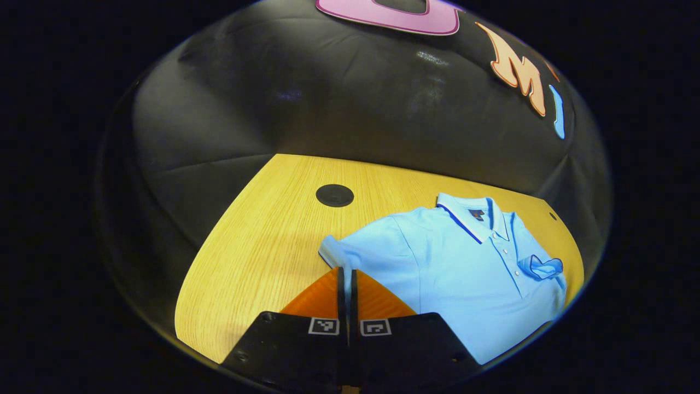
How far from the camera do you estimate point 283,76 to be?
0.202m

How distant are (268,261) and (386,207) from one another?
0.603ft

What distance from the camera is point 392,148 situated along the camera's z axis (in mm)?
315

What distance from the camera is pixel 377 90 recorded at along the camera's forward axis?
9.28 inches

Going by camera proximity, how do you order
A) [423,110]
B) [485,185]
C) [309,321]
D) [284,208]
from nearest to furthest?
1. [309,321]
2. [284,208]
3. [423,110]
4. [485,185]

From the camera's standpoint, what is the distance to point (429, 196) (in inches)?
11.70

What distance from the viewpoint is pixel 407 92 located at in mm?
236

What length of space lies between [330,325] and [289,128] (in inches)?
12.53

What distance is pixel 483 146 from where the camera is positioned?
29.8 cm

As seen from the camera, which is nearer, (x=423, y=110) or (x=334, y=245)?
(x=334, y=245)

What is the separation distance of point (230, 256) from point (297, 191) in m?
0.143

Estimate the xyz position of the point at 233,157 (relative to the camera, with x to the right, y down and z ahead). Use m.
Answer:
(-0.229, -0.097, 0.278)

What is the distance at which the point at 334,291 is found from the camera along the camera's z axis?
0.102 m

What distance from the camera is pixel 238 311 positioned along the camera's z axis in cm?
10.9

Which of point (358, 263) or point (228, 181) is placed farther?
point (228, 181)

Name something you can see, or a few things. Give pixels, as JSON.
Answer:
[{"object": "black cloth wall", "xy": [426, 60]}]

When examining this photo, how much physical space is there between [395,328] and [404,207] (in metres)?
0.224

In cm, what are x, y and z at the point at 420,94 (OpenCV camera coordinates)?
(12.2, -21.3, 23.7)
